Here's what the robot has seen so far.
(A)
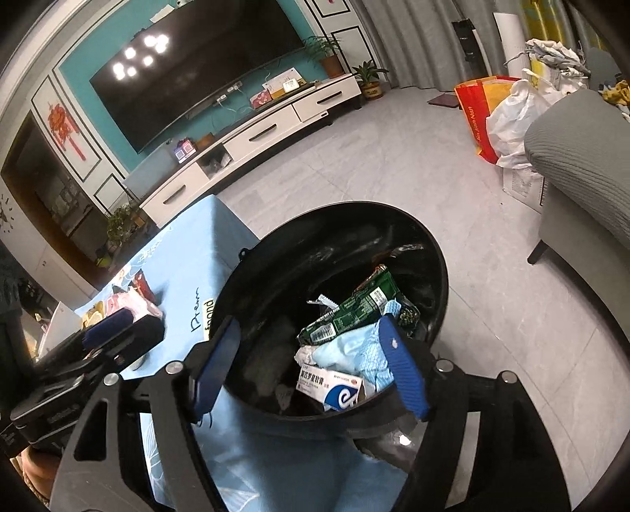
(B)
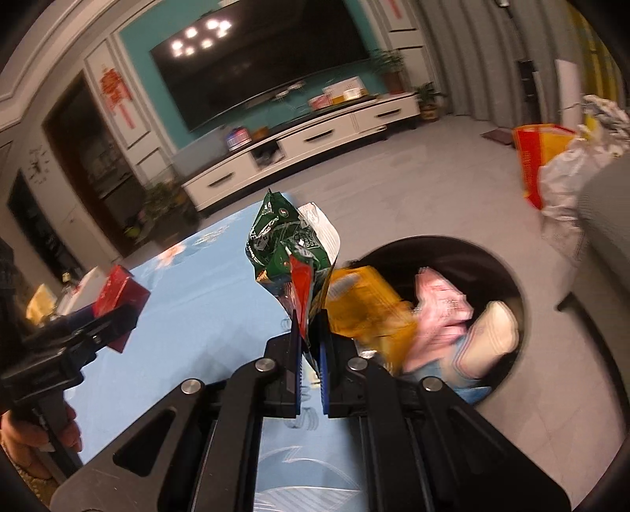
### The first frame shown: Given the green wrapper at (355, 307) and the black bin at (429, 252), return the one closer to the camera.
The black bin.

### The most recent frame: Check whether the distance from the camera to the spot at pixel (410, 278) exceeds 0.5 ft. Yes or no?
Yes.

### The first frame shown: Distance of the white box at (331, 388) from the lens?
0.7 ft.

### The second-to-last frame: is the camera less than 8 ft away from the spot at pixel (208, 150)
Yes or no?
Yes.

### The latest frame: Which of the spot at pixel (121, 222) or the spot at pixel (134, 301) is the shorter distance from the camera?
The spot at pixel (134, 301).

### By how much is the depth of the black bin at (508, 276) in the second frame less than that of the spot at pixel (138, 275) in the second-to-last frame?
0.4 ft.

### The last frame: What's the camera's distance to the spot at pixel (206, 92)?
4.9 ft.

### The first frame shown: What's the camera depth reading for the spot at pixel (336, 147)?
4.7 ft.

